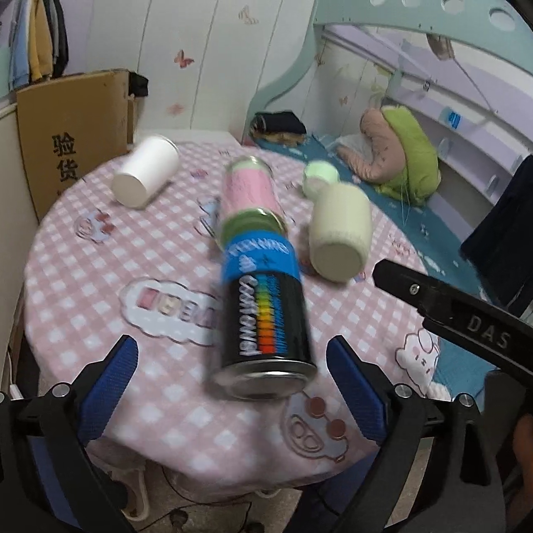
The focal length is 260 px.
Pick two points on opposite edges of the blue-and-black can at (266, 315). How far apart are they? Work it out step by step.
Physical size ≈ 5.3 cm
Endpoints: (222, 312), (306, 319)
Size in pixels = √((306 − 222)² + (319 − 312)²) = 84 px
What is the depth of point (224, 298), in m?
0.167
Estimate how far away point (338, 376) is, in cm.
9.7
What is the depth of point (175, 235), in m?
0.272
